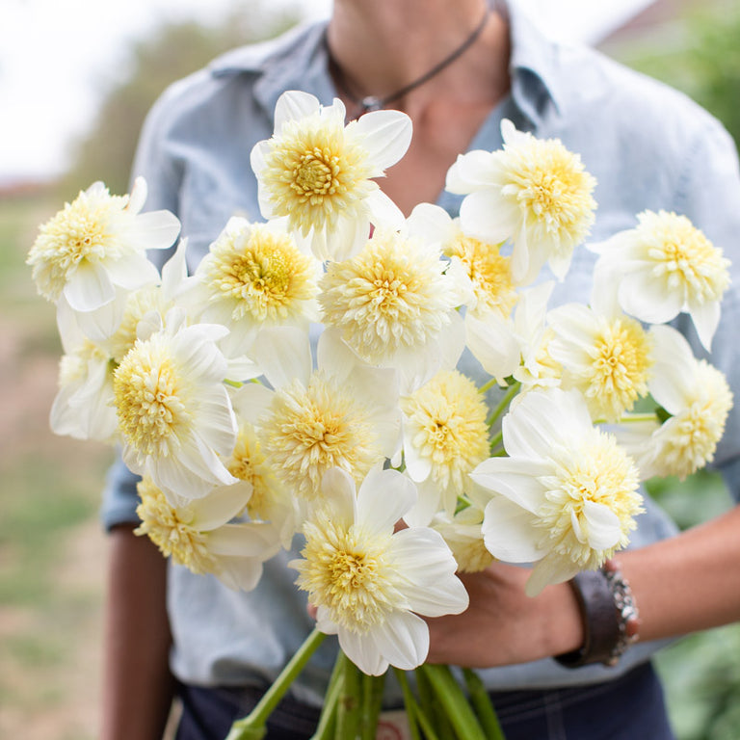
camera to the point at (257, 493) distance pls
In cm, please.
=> 71
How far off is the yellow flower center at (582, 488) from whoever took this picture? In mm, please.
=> 651
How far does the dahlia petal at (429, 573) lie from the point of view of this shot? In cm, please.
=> 66
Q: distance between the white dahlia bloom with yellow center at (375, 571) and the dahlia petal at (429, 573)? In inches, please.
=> 1
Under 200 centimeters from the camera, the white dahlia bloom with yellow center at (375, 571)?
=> yes
